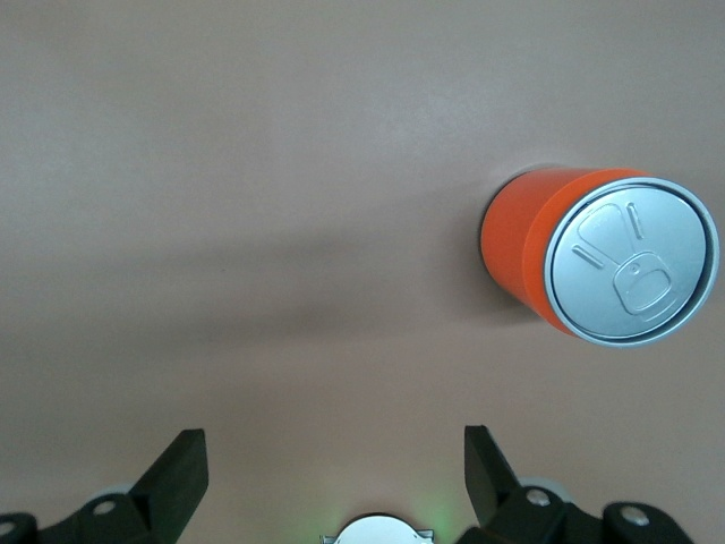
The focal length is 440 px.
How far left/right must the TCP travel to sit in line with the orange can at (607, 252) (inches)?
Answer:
right: 9.3
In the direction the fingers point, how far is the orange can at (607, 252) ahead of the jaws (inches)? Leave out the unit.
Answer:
9.5
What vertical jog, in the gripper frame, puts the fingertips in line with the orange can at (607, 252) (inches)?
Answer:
up: 2.0
